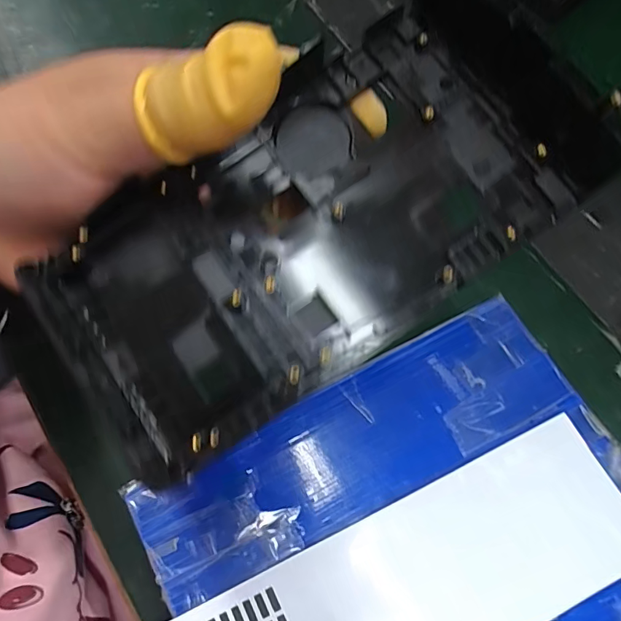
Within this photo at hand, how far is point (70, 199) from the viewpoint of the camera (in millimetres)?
115

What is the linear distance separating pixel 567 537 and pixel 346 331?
0.150 metres

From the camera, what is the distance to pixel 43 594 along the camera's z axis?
0.157 meters

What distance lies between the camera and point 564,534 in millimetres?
190

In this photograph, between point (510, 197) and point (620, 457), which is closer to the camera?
point (510, 197)

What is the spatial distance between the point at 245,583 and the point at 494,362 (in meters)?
0.152

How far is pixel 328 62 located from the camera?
13.5 centimetres

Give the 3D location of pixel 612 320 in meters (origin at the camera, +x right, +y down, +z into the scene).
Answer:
(0.153, 0.007, 0.243)

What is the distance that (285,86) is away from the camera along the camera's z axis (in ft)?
0.426

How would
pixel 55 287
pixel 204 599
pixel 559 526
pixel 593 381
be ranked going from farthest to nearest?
pixel 593 381 > pixel 559 526 > pixel 204 599 > pixel 55 287

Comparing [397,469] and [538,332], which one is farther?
[538,332]

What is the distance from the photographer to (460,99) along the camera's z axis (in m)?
0.137

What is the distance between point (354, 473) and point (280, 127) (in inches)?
5.62

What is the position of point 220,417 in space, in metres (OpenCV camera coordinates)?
(-0.023, 0.028, 0.110)

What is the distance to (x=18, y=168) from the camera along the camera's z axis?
107 millimetres

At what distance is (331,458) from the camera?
0.196 metres

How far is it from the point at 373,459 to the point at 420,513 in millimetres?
29

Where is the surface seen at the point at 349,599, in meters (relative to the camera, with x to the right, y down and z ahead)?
(0.015, 0.120, 0.173)

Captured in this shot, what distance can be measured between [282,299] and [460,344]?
5.08 inches

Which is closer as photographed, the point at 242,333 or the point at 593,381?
the point at 242,333

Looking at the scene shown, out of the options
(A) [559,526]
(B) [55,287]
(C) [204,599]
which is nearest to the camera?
(B) [55,287]

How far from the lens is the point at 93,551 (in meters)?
0.239

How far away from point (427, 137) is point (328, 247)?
0.042 metres
